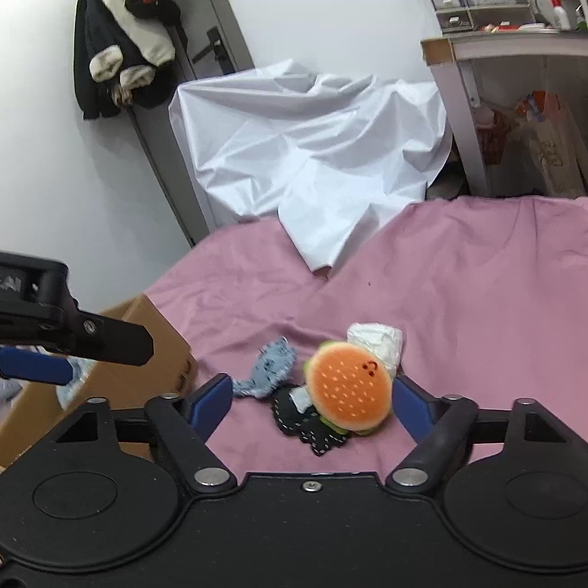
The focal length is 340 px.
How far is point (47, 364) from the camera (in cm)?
15.6
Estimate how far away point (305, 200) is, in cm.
56.5
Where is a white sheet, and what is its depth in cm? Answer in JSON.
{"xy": [331, 154], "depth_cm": 60.3}
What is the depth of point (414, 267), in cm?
33.3
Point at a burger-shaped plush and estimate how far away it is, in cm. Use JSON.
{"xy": [348, 384], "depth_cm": 19.5}
